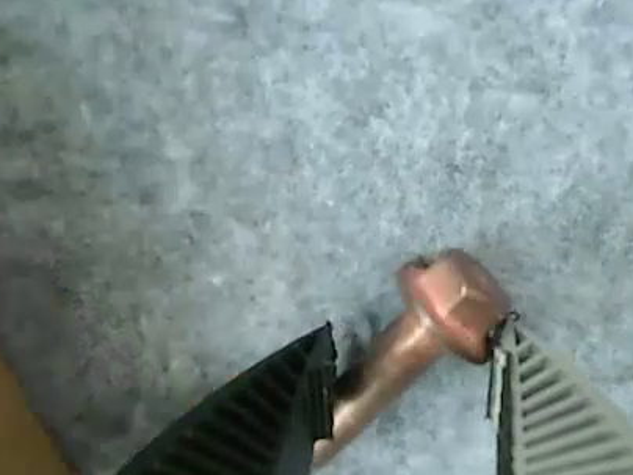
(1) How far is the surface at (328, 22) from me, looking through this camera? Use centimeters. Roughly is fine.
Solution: ~10 cm
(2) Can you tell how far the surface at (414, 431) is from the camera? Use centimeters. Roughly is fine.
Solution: ~14 cm
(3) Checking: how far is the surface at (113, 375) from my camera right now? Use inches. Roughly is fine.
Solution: ~5 in
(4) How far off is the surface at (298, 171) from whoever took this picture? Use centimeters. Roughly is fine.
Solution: ~11 cm
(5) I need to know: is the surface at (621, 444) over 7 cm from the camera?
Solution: yes
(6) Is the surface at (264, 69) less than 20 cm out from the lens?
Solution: yes
